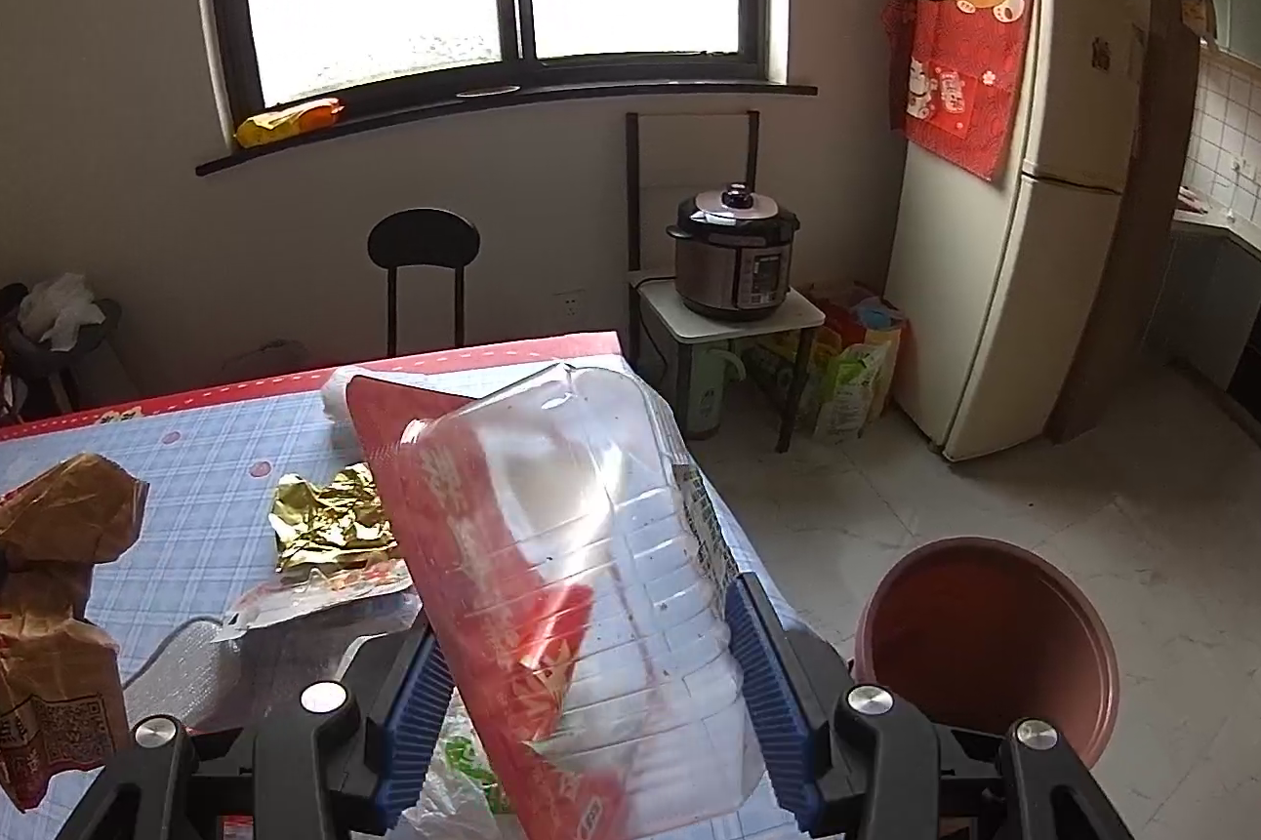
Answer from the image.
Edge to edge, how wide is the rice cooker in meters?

0.263 meters

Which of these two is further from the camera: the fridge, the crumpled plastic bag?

the fridge

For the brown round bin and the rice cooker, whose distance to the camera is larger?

the rice cooker

